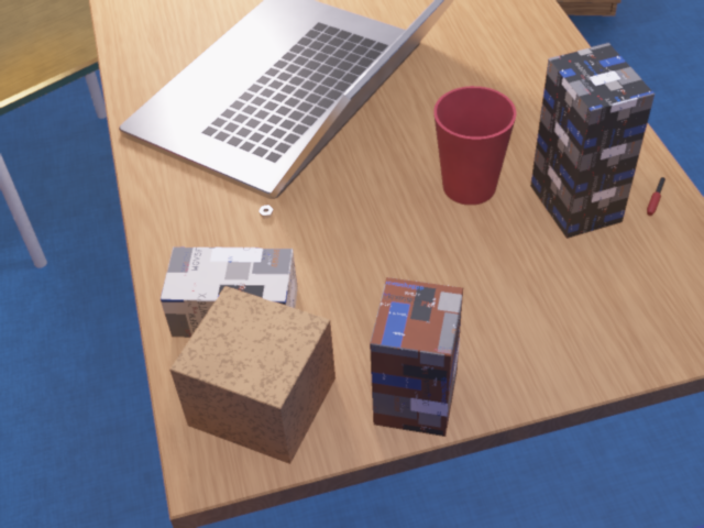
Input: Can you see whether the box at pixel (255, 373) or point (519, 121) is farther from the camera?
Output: point (519, 121)
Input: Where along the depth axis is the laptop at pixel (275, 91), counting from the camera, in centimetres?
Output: approx. 119.2 cm
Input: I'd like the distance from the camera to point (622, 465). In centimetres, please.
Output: approx. 179.9 cm
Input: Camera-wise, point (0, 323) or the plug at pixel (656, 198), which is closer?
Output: the plug at pixel (656, 198)
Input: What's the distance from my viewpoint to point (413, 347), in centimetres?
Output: approx. 77.8 cm
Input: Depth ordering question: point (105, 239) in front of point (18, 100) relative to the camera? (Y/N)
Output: N
